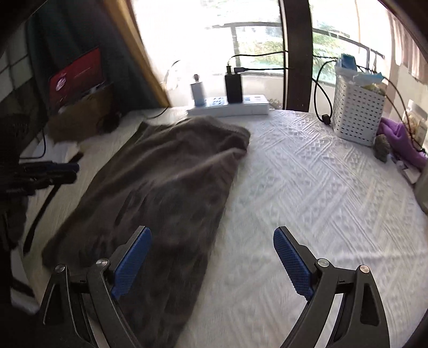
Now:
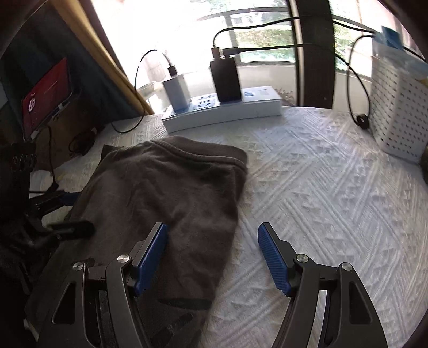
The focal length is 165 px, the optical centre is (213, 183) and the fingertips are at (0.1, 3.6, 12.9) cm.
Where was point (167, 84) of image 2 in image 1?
[193, 86]
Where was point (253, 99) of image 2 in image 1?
[250, 103]
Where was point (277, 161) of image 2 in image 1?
[263, 137]
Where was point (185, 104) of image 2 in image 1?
[203, 101]
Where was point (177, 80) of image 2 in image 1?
[199, 84]
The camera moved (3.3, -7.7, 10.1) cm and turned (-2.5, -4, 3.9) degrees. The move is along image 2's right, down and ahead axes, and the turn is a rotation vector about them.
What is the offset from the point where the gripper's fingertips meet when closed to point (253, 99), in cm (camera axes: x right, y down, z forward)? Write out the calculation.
In image 1: (250, 103)
Lens distortion: too large to triangulate
Estimated depth ≈ 21.0 cm
Right of the camera ≈ 5.9 cm
Down from the camera ≈ -12.0 cm
Offset = (right, down, depth) - fingertips = (5.9, -12.0, 21.0) - (0.1, 3.6, 12.9) = (5.8, -15.6, 8.1) cm
Would the fingertips close on that exact spot? no
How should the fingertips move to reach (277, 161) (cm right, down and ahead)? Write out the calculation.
In image 1: (263, 137)
Lens distortion: too large to triangulate
Estimated depth ≈ 16.5 cm
Right of the camera ≈ 6.8 cm
Down from the camera ≈ -2.3 cm
Offset = (right, down, depth) - fingertips = (6.8, -2.3, 16.5) - (0.1, 3.6, 12.9) = (6.7, -5.9, 3.6) cm
Would the fingertips close on that exact spot? no
